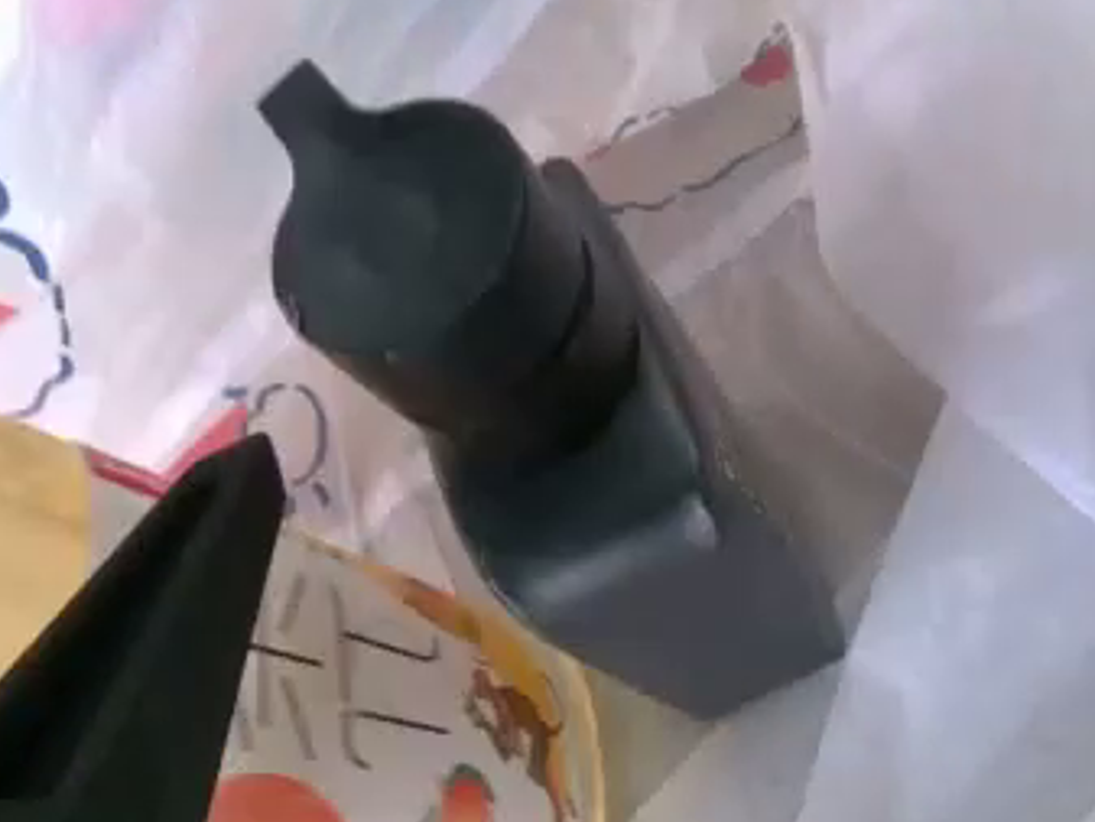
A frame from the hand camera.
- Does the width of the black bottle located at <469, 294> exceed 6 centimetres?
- No.
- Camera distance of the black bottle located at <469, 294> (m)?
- Around 0.10 metres.
